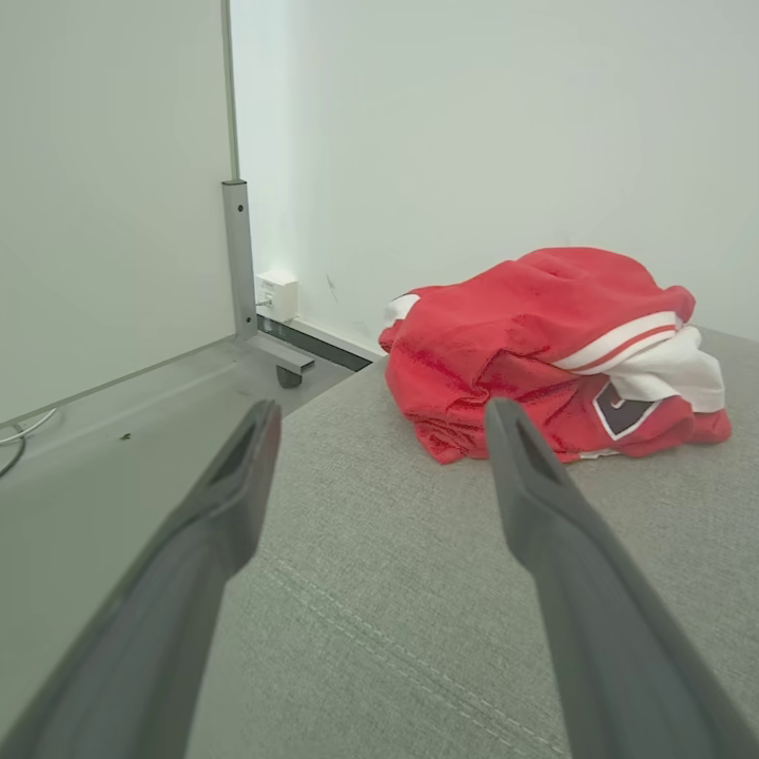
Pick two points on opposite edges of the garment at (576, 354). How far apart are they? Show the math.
True size ≈ 18.3 cm
Opposite edges: (389, 386), (699, 334)
Size in the image = √((699 - 389)² + (386 - 334)²) = 314 px
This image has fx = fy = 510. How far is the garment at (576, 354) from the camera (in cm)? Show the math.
Depth = focal length · true size / size in the image = 510 · 18.3 / 314 = 29.7 cm
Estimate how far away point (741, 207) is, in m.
0.616
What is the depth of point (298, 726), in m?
0.208
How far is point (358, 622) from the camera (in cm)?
24.1
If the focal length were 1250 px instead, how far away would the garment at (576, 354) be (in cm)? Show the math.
Depth = focal length · true size / size in the image = 1250 · 18.3 / 314 = 72.9 cm
